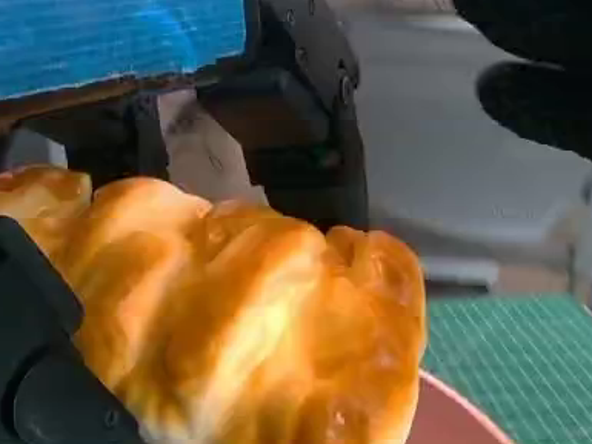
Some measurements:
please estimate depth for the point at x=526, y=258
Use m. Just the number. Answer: 1.049
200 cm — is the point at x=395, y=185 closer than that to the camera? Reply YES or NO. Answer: YES
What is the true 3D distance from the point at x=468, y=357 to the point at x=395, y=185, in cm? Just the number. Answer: 69.5
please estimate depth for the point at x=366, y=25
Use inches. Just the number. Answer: 37.2
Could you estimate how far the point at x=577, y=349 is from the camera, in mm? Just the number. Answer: 413
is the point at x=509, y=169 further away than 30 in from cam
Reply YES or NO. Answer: YES
